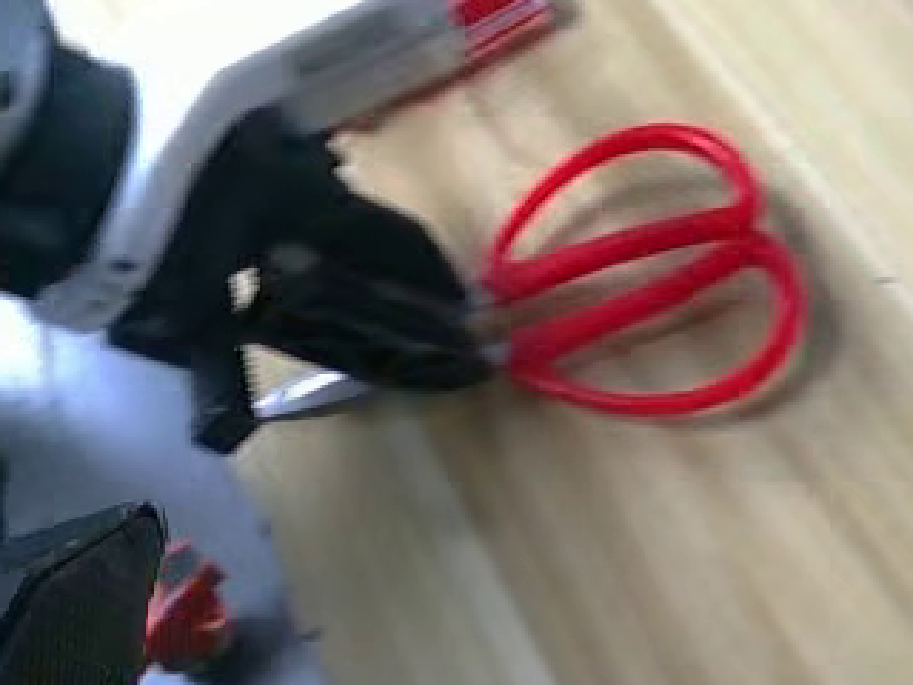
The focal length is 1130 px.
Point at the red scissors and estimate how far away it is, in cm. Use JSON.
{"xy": [728, 229], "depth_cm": 31.2}
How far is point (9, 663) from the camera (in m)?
0.073
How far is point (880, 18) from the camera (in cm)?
35.8
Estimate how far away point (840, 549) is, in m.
0.292
